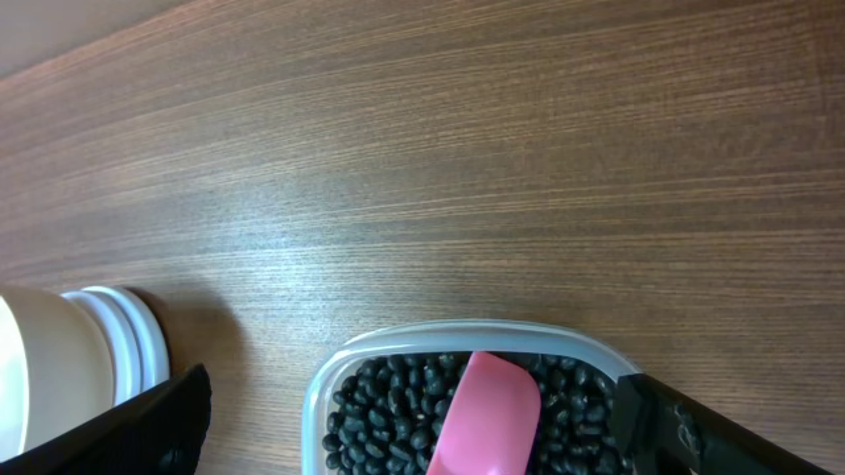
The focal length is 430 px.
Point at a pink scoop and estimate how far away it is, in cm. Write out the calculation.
Location: (485, 441)
Endpoints: (449, 411), (533, 440)
Size in the image = sqrt((533 - 449)^2 + (440 - 411)^2) = 89 px
Physical size: about 3.6 cm
Depth = focal length * physical size / size in the image = 430 * 3.6 / 89 = 17.4 cm
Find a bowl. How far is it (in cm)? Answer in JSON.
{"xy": [453, 335], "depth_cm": 18.8}
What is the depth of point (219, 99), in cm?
35.3
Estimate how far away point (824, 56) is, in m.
0.207
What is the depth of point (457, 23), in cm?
28.1
